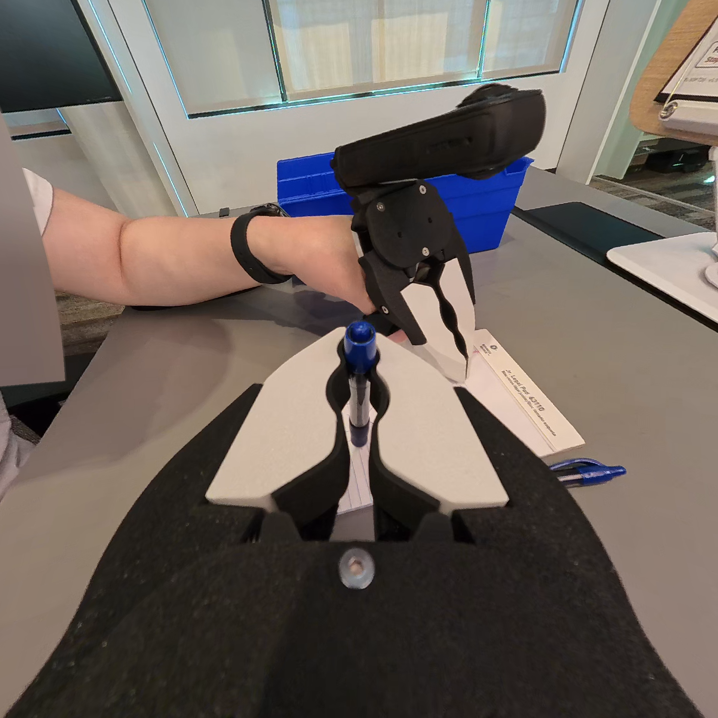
does pixel <364, 397> sit further than 5 centimeters away from the lens
Write 1 for yes and 0 for no.
=> 1
For pixel <392, 457> and pixel <374, 394>, which is farther from the camera? Answer in a sentence.
=> Of pixel <392, 457> and pixel <374, 394>, the more remote from the camera is pixel <374, 394>.
please estimate depth for pixel <577, 130>
Round it. Answer in a sentence.
=> By my estimate, pixel <577, 130> is 266 centimeters from the camera.
what is distance of pixel <312, 644> to the camera
Round it. Answer in a sentence.
=> The depth of pixel <312, 644> is 4 centimeters.
Estimate how far pixel <577, 130> lies from pixel <392, 457> in the physical scene. Round it. Answer in a sentence.
=> From pixel <392, 457> to pixel <577, 130> it is 382 centimeters.
What distance separates pixel <457, 14> from the camera? Round it. Answer in a sentence.
=> The distance from the camera to pixel <457, 14> is 215 centimeters.
